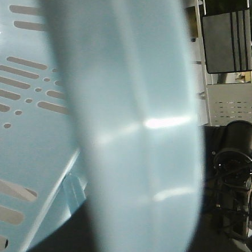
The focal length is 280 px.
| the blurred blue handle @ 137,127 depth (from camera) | 0.073 m |
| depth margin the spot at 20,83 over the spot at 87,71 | 0.248 m |
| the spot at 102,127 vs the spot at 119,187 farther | the spot at 119,187 |
